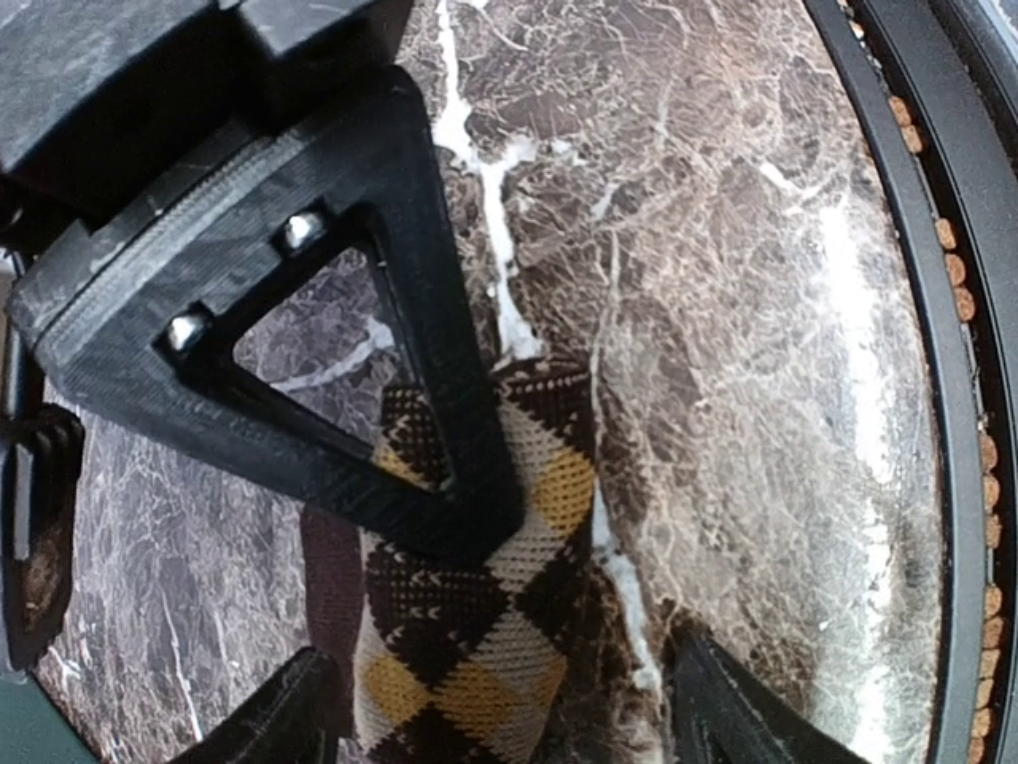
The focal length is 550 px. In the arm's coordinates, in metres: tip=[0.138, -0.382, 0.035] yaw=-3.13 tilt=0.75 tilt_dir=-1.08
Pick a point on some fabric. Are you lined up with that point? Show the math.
Fabric: pixel (462, 651)
Spot straight below the gripper: (507, 669)
Error right in the picture: about -0.006 m
Error up in the picture: about 0.005 m
Picture right, in the arm's axes = (cos(yaw), sin(yaw)) = (cos(-3.13), sin(-3.13)) = (-1.000, -0.012)
Picture up, in the arm's axes = (-sin(yaw), cos(yaw)) = (0.012, -1.000)
Move = error right * picture right + error up * picture up = -0.006 * (-1.000, -0.012) + 0.005 * (0.012, -1.000) = (0.006, -0.005) m
Goal = tip + move = (0.138, -0.382) + (0.006, -0.005) = (0.144, -0.387) m
Length of the move = sqrt(0.006^2 + (-0.005)^2) = 0.008 m
Lined up (within 0.02 m)? 0.008 < 0.02, so yes
